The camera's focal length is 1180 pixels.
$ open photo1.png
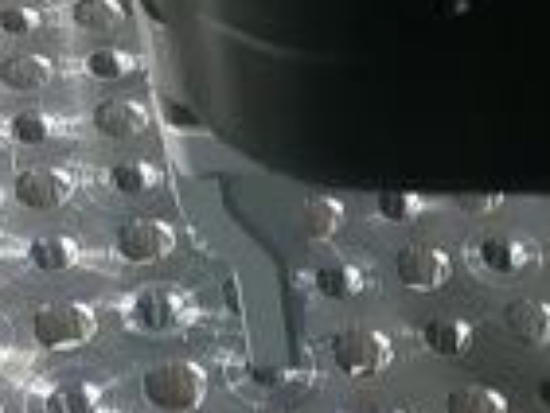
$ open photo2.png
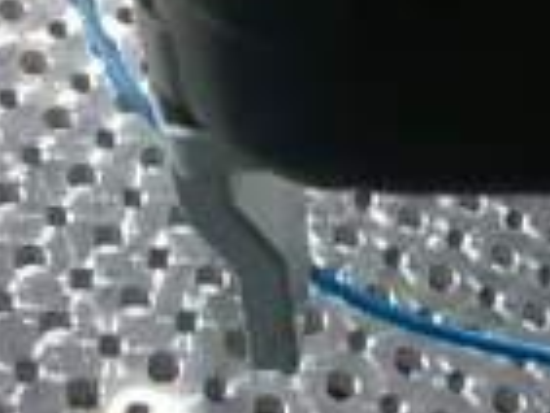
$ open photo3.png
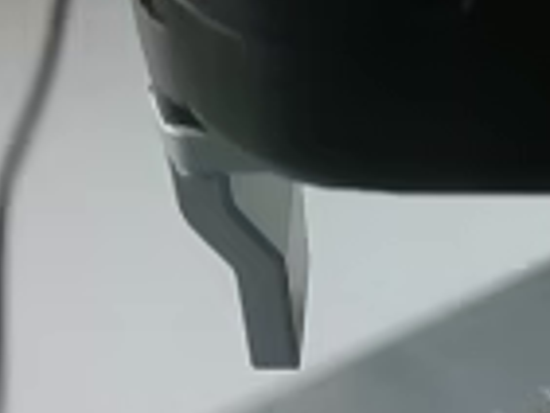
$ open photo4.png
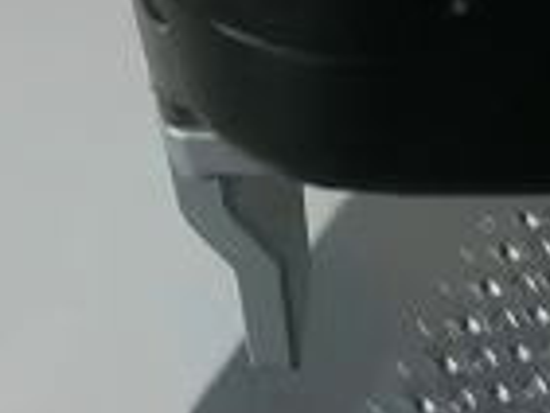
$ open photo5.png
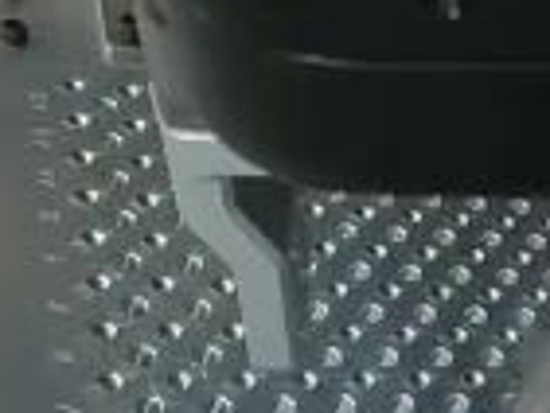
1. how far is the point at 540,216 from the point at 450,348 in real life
9.3 cm.
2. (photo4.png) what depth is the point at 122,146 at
43.4 cm.
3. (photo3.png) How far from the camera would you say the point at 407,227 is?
43.1 cm.
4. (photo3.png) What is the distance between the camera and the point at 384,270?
41.8 cm.
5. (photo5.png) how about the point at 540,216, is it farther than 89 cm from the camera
No.
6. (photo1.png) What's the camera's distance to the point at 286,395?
17.6 cm.
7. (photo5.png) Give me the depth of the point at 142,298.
38.3 cm.
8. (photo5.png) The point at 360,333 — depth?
39.6 cm.
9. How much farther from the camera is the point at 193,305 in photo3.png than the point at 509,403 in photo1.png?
23.2 cm.
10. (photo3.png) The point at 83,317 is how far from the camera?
40.5 cm.
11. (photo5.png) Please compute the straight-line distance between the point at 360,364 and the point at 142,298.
7.3 cm.
